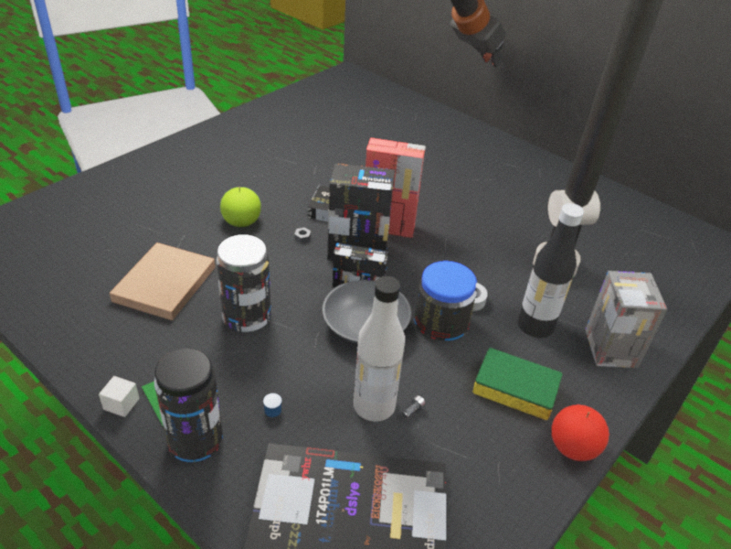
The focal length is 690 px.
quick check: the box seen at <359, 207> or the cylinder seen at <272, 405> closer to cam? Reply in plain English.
When the box seen at <359, 207> and the cylinder seen at <272, 405> are compared by distance to the camera, the closer is the cylinder.

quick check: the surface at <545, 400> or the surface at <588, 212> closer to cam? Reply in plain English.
When the surface at <545, 400> and the surface at <588, 212> are compared by distance to the camera, the closer is the surface at <545, 400>.

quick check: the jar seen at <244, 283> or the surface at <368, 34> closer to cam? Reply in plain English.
When the jar seen at <244, 283> and the surface at <368, 34> are compared by distance to the camera, the closer is the jar seen at <244, 283>.

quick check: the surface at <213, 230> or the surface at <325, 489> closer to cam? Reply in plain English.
When the surface at <213, 230> and the surface at <325, 489> are compared by distance to the camera, the closer is the surface at <325, 489>.

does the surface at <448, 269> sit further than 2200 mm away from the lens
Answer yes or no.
no

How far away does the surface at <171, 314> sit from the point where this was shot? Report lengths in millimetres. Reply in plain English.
The surface at <171, 314> is at a depth of 1072 mm.

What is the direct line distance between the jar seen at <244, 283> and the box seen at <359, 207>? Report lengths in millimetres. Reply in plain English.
The straight-line distance between the jar seen at <244, 283> and the box seen at <359, 207> is 245 mm.

